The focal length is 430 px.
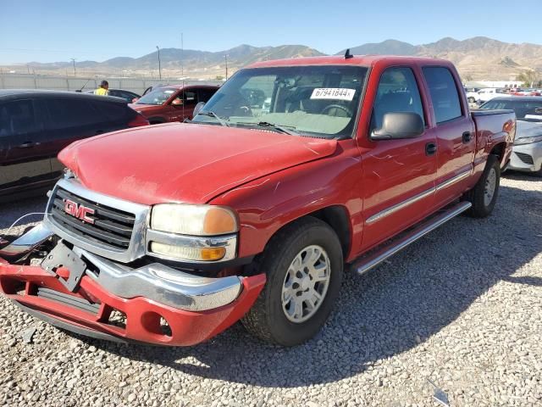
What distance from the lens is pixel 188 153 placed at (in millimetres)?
2719

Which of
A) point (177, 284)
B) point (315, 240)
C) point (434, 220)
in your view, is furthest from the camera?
point (434, 220)

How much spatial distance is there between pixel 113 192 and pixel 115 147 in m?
0.58

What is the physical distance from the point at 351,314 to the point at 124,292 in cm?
180

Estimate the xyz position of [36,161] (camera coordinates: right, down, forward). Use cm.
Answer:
(-310, -56, 574)

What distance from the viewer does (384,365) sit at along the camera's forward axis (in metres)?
2.78

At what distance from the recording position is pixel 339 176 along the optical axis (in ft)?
9.43

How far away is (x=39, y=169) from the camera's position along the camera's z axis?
5.77 metres

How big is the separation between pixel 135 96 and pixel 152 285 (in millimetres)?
20014

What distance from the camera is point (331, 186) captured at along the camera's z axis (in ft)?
9.21

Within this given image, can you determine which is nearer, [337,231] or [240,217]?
[240,217]

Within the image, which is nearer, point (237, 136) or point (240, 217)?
point (240, 217)

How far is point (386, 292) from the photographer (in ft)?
12.2

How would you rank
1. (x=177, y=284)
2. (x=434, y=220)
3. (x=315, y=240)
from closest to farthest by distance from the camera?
(x=177, y=284), (x=315, y=240), (x=434, y=220)

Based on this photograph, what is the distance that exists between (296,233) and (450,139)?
2432 millimetres

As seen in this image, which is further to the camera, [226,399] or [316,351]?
[316,351]

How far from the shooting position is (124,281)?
229cm

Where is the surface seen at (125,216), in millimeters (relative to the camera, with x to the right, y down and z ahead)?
(-791, 72, 2359)

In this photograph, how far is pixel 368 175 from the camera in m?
3.14

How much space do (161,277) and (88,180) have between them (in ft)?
2.76

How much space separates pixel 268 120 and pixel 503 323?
2373mm

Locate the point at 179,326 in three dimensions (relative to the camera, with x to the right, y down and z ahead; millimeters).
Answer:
(-471, 632, 2221)

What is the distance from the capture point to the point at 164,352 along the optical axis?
281 cm
